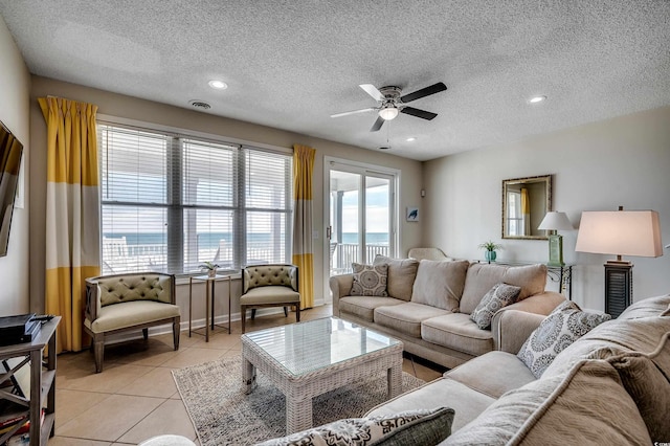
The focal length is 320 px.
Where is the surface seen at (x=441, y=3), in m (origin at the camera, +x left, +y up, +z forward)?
(-0.65, 1.35, 1.96)

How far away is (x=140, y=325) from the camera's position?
2859mm

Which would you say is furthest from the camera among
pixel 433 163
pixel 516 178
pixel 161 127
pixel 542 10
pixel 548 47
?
pixel 433 163

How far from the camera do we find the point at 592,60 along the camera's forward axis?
2.58 m

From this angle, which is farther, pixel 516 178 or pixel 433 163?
pixel 433 163

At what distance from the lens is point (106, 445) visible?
5.78ft

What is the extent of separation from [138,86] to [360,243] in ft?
12.4

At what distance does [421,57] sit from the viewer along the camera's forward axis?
2.55m

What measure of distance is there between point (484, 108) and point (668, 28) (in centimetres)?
157

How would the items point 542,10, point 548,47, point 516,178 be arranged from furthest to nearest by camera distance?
point 516,178 > point 548,47 > point 542,10

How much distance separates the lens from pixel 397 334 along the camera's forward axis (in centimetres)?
296

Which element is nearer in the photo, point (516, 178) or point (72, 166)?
point (72, 166)

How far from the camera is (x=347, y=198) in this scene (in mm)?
5488

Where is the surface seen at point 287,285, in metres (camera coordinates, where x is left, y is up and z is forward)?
(0.61, -0.80, 4.08)

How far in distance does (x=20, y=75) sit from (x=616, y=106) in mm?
5779

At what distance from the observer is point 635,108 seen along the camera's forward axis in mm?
3633

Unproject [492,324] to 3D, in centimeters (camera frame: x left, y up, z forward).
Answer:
(-112, -72, 227)

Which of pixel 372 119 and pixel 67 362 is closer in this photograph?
pixel 67 362

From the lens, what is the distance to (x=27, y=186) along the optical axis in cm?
286

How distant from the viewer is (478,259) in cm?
536

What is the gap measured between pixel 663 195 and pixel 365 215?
12.2 feet

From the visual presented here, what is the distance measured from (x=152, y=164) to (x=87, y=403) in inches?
94.4

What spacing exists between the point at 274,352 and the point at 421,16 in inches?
93.5
